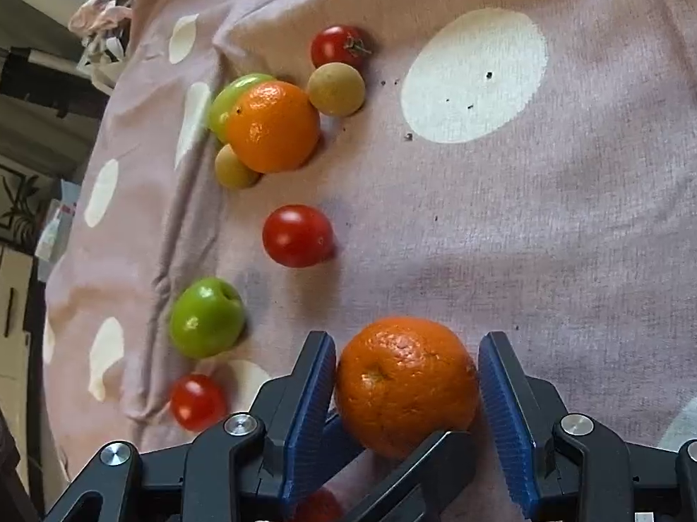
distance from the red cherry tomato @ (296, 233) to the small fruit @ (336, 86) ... 70 millimeters
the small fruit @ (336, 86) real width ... 27 millimeters
